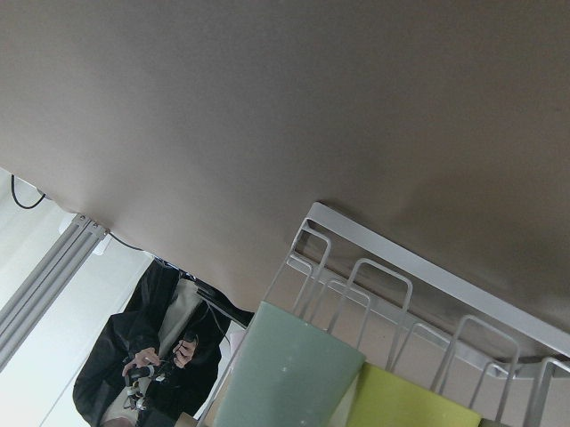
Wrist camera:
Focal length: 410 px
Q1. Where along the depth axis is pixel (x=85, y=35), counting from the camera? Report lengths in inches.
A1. 10.3 in

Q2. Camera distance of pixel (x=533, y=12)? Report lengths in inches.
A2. 4.8 in

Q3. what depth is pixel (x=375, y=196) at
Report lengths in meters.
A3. 0.250 m

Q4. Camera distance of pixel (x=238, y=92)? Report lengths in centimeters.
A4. 23.0 cm

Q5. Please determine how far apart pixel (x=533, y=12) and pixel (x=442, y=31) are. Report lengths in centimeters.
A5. 2.8 cm

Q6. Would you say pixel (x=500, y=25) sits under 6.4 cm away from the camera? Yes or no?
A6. no

